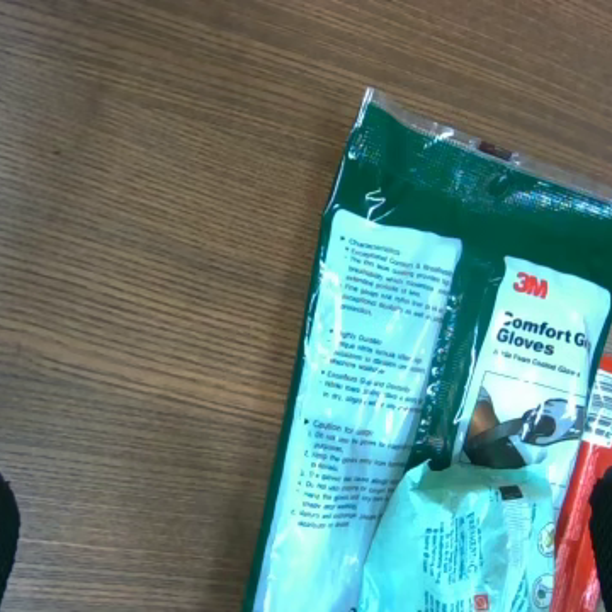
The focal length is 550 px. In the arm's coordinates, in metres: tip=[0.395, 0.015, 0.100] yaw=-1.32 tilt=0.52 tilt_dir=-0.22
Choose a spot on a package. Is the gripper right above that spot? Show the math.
Package: pixel (464, 230)
Going straight down, the gripper lands at: (226, 399)
Error right in the picture: about 0.089 m
Error up in the picture: about 0.065 m
Picture right, in the arm's axes = (cos(yaw), sin(yaw)) = (cos(-1.32), sin(-1.32)) = (0.248, -0.969)
Picture up, in the arm's axes = (-sin(yaw), cos(yaw)) = (0.969, 0.248)
Move = error right * picture right + error up * picture up = 0.089 * (0.248, -0.969) + 0.065 * (0.969, 0.248) = (0.085, -0.070) m
New position = tip + move = (0.395, 0.015) + (0.085, -0.070) = (0.480, -0.055) m
Length of the move = sqrt(0.085^2 + (-0.070)^2) = 0.110 m
Lined up (within 0.02 m)? 0.110 >= 0.02, so no
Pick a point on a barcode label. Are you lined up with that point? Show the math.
Barcode label: pixel (607, 390)
Going straight down, the gripper lands at: (226, 399)
Error right in the picture: about 0.163 m
Error up in the picture: about 0.001 m
Picture right, in the arm's axes = (cos(yaw), sin(yaw)) = (cos(-1.32), sin(-1.32)) = (0.248, -0.969)
Picture up, in the arm's axes = (-sin(yaw), cos(yaw)) = (0.969, 0.248)
Move = error right * picture right + error up * picture up = 0.163 * (0.248, -0.969) + 0.001 * (0.969, 0.248) = (0.041, -0.158) m
New position = tip + move = (0.395, 0.015) + (0.041, -0.158) = (0.436, -0.143) m
Length of the move = sqrt(0.041^2 + (-0.158)^2) = 0.163 m
Lined up (within 0.02 m)? 0.163 >= 0.02, so no
